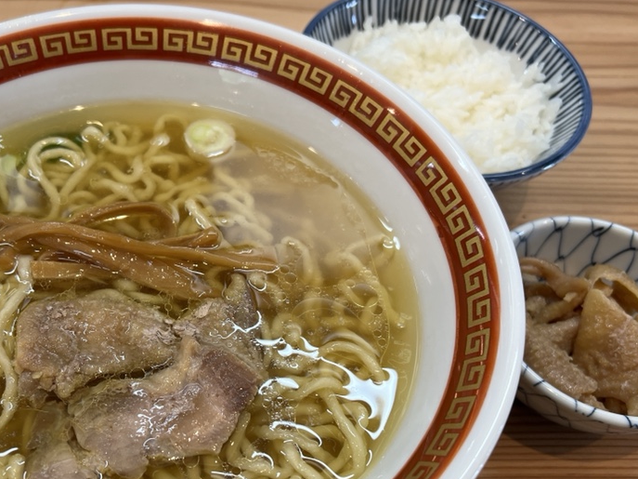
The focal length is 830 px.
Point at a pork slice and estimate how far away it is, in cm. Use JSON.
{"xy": [164, 409], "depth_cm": 23.2}
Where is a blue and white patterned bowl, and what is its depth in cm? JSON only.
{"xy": [487, 30], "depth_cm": 34.5}
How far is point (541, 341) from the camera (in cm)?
26.3
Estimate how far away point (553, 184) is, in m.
0.32
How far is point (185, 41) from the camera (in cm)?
26.3
